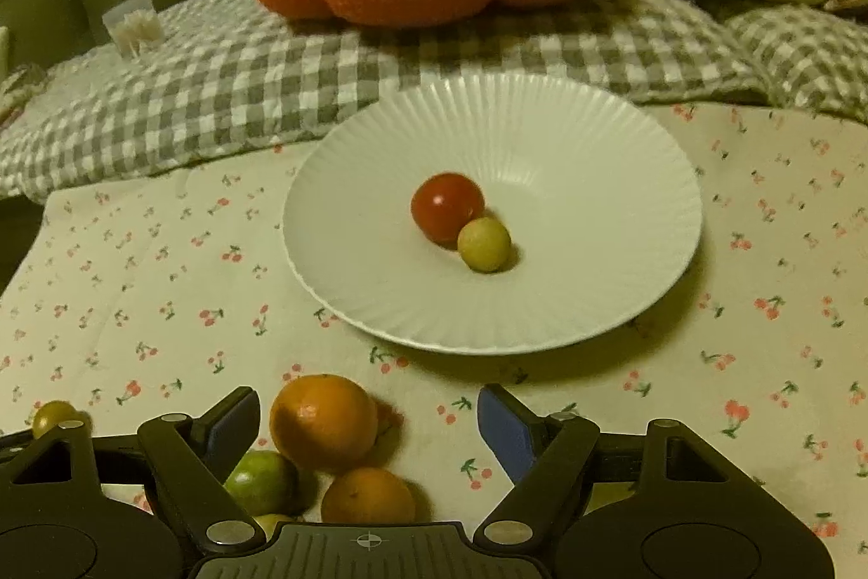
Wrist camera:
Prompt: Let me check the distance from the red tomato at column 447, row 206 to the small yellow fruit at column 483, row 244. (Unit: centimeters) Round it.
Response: around 3 centimeters

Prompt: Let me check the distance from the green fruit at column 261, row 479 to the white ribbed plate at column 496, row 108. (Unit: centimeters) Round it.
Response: around 25 centimeters

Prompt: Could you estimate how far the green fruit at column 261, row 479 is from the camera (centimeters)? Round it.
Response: around 17 centimeters

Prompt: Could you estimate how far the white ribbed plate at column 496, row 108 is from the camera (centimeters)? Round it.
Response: around 28 centimeters

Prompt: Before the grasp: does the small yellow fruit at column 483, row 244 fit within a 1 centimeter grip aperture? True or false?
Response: false

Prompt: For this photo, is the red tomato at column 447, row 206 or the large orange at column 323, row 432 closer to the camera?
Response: the large orange

